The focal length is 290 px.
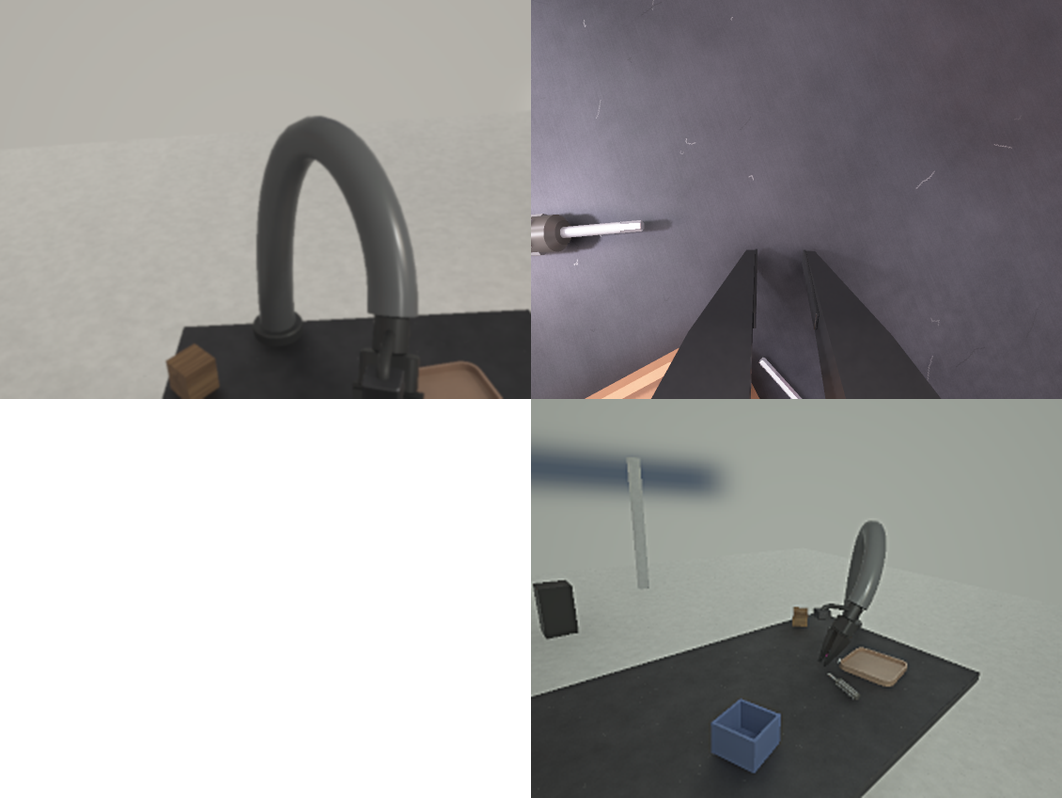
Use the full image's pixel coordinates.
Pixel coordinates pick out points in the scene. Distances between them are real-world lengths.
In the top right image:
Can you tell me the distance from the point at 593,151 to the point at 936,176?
0.569ft

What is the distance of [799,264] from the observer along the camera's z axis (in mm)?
145

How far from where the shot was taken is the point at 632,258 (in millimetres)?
137

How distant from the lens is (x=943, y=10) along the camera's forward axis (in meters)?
0.162

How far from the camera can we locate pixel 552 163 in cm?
13.6

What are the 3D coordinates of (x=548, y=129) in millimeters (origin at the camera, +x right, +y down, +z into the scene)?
(-131, -37, 137)

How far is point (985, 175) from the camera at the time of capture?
157 mm

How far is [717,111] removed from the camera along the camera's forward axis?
14.7cm

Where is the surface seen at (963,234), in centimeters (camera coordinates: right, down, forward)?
(7.7, 1.7, 15.4)

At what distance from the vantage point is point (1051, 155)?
0.527 ft

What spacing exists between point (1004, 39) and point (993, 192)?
0.251 feet

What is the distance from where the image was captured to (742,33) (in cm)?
15.1

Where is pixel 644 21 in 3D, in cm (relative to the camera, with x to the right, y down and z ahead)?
(-8.2, -9.4, 14.7)

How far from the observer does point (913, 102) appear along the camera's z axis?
0.157 meters

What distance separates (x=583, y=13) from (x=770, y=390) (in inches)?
8.54
